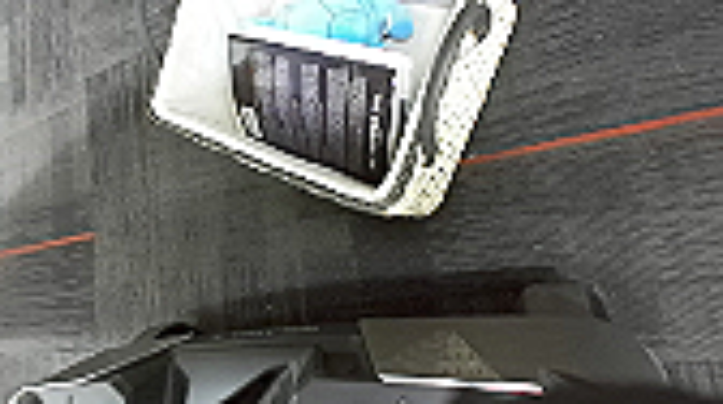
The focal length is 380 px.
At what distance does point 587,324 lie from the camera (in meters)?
0.282

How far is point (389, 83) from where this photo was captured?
1.297ft

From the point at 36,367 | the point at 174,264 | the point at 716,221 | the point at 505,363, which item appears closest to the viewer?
the point at 505,363

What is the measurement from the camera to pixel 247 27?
473 mm

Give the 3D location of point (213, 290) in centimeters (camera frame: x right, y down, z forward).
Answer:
(-24.4, 15.0, 66.4)

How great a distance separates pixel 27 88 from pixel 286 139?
35.61 inches

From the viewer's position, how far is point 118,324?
0.769 m

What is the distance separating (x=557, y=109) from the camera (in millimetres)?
445

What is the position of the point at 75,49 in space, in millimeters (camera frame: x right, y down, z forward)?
(-657, -372, 890)

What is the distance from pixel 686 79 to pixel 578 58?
0.105 metres

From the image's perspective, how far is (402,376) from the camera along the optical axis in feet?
0.811

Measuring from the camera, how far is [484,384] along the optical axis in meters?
0.222

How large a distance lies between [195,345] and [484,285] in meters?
0.346

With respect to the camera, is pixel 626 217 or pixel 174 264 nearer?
pixel 626 217

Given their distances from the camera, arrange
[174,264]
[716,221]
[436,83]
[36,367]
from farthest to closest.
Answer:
[36,367]
[174,264]
[716,221]
[436,83]

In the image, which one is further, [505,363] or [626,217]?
[626,217]

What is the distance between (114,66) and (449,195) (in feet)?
2.569

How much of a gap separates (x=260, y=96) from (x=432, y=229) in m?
0.292

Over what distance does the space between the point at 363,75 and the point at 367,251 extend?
247 millimetres

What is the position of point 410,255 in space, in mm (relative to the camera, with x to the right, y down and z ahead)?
(82, 69, 513)

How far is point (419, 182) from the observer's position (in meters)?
0.387

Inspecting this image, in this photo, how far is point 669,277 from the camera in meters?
0.390

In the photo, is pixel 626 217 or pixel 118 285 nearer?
pixel 626 217
